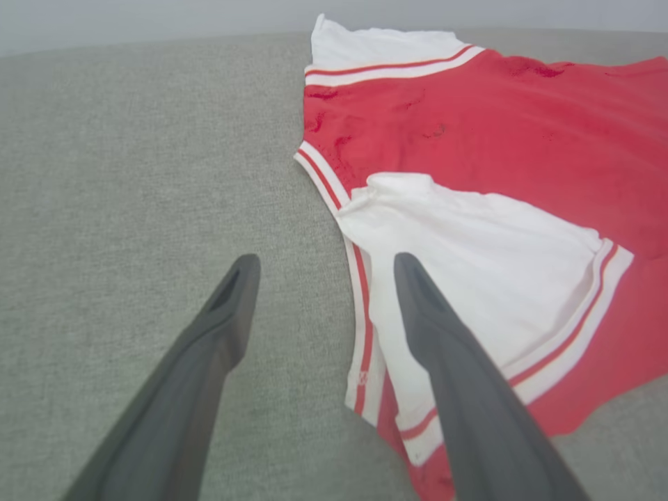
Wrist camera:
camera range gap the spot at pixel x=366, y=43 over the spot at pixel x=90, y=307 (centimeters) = 14.7
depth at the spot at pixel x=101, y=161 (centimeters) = 21.6
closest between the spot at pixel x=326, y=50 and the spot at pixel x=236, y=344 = spot at pixel x=236, y=344
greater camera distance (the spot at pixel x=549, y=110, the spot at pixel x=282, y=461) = spot at pixel x=549, y=110
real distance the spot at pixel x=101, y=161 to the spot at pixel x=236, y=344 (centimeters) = 19.7
